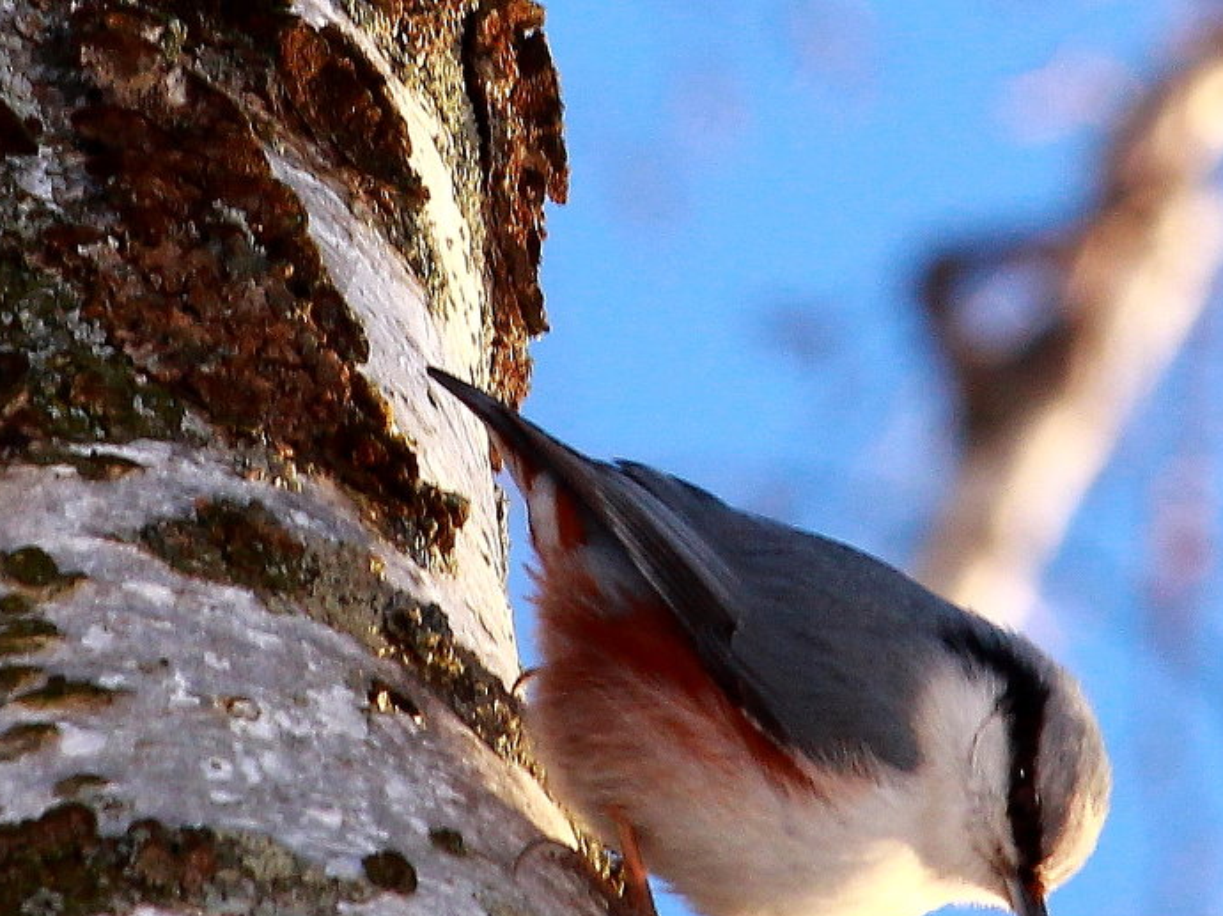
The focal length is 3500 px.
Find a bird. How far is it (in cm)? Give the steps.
Location: (784, 711)
Edge pixels: (436, 376), (1064, 879)
Span in pixels = √((1064 - 436)² + (879 - 376)²) = 805 px
Actual span ≈ 11.5 cm
Distance = focal length · actual span / span in pixels = 3500 · 11.5 / 805 = 50.0 cm
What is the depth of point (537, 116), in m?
0.489
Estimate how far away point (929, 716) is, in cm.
51.0
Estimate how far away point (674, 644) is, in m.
0.495
